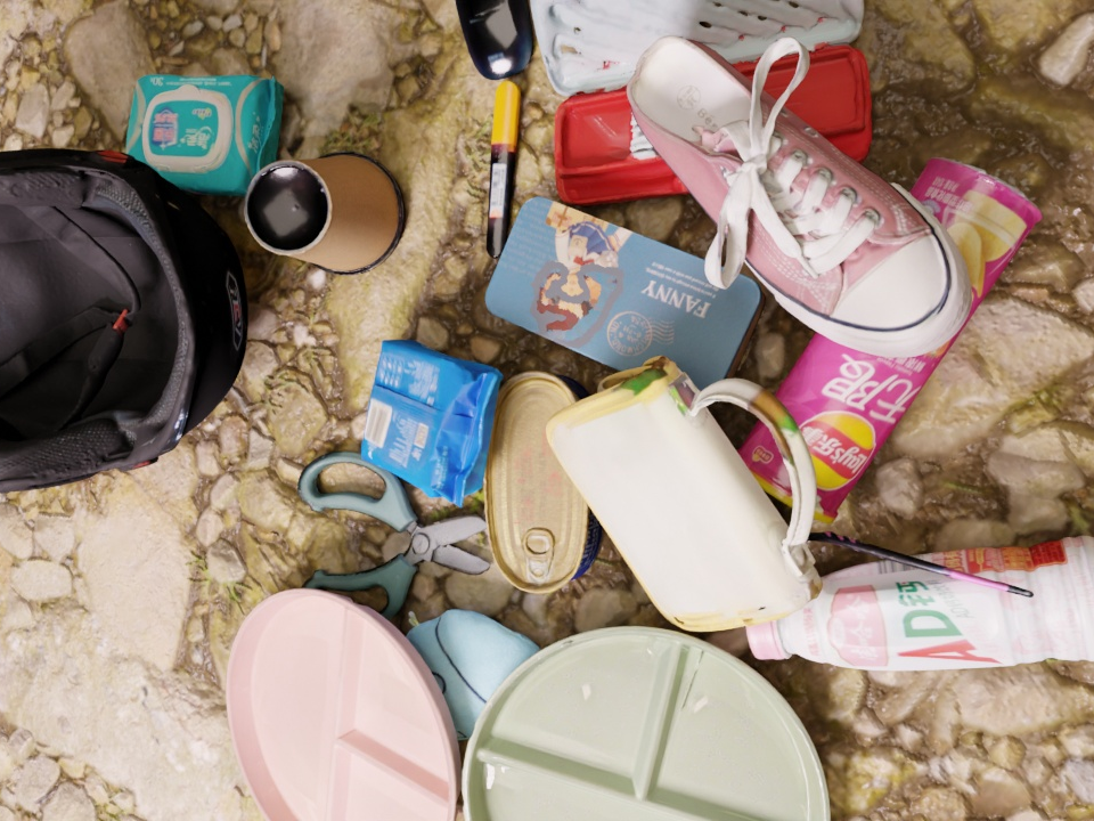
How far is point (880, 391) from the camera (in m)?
0.581
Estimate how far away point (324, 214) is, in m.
0.697
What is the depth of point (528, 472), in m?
0.691
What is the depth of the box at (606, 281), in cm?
68.3
